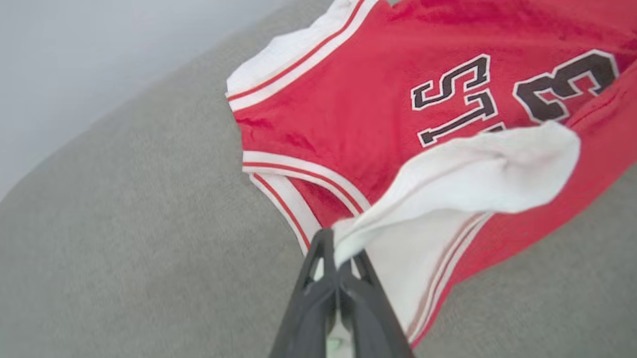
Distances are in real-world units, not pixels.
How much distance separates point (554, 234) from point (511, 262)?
3.8 centimetres

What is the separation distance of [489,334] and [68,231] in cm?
38.9

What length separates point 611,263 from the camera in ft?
0.680

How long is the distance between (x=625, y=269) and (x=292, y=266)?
0.799 ft

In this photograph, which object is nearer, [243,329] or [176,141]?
[243,329]

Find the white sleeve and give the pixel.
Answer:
[476,178]

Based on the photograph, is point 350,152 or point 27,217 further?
point 27,217

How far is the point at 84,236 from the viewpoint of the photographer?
12.38 inches

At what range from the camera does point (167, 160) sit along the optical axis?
32.0cm

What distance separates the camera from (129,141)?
34.3 centimetres

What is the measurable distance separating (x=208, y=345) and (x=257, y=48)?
0.288 m

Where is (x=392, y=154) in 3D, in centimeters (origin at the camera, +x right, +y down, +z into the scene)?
(5.6, -1.9, 24.4)

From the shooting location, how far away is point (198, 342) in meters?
0.252

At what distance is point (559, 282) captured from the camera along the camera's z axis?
0.211 m

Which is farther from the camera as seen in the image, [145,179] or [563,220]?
[145,179]

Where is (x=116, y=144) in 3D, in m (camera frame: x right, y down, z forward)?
(-0.215, -0.037, 0.347)

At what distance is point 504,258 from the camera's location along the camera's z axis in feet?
0.726

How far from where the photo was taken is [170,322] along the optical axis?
0.262 meters
